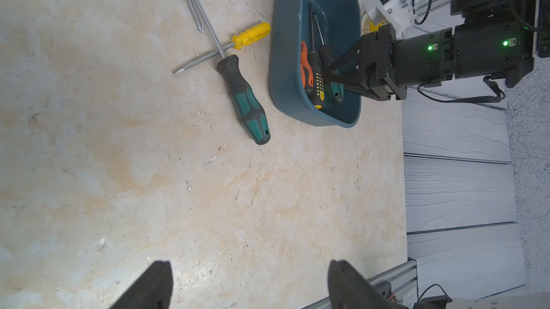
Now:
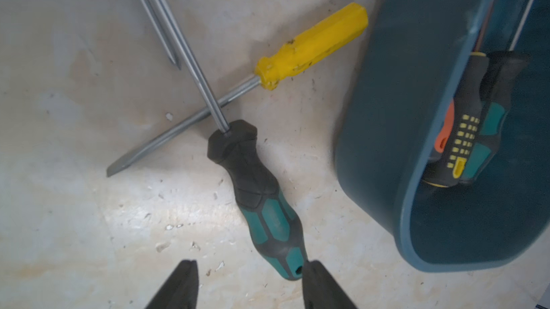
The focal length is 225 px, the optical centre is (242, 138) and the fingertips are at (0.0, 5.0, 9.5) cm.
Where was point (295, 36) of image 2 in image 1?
[245, 30]
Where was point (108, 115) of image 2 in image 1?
[173, 47]
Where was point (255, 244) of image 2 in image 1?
[242, 120]
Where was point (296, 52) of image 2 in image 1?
[247, 33]
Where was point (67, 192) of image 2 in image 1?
[153, 80]
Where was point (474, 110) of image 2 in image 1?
[319, 71]
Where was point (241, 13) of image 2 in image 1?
[222, 19]
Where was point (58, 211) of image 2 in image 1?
[148, 89]
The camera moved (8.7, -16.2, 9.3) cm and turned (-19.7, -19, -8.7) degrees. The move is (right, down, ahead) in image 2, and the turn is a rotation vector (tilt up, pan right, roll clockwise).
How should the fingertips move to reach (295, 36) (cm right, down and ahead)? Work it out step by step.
Match in image 1: (245, 30)
Lens distortion: small, but non-square pixels can throw off triangulation
Depth by eye ≈ 12.2 cm
Right of the camera ≈ 2.9 cm
Down from the camera ≈ -5.2 cm
Offset = (right, down, depth) − fingertips = (2.9, -5.2, 12.2) − (0.0, 5.0, 9.5) = (2.9, -10.2, 2.7) cm
If I closed now, would that point be between the fingertips? no
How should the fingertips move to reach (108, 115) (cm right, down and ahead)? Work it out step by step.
Match in image 1: (173, 47)
Lens distortion: small
Without the rotation = (173, 47) rotated by (19.7, 19, 8.7) degrees = (267, -62)
Disparity in y = -62 − 115 = -177 px
Pixels from centre = -62 − 138 = -200 px
Depth = (focal length × move down − pixels from centre × move ahead) / disparity = (225 × (-16.2) − (-200) × 9.3) / (-177) = (-3645 − (-1860)) / (-177) = -1785 / (-177) = 10.1 cm
Right of the camera = (x − centre x) × depth / focal length = (108 − 242) × 10.1 / 225 = -6.0 cm
Down from the camera = (y − centre y) × depth / focal length = (115 − 138) × 10.1 / 225 = -1.0 cm
Offset = (right, down, depth) − fingertips = (-6.0, -1.0, 10.1) − (0.0, 5.0, 9.5) = (-6.0, -6.0, 0.6) cm
If I closed now, would that point be between the fingertips? no
